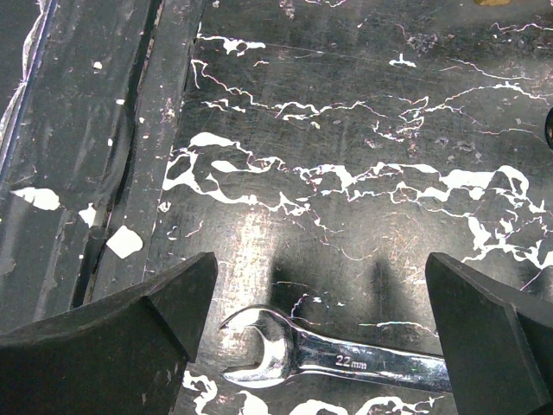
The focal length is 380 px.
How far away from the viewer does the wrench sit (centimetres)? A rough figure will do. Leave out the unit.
20
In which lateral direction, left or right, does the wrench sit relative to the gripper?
left
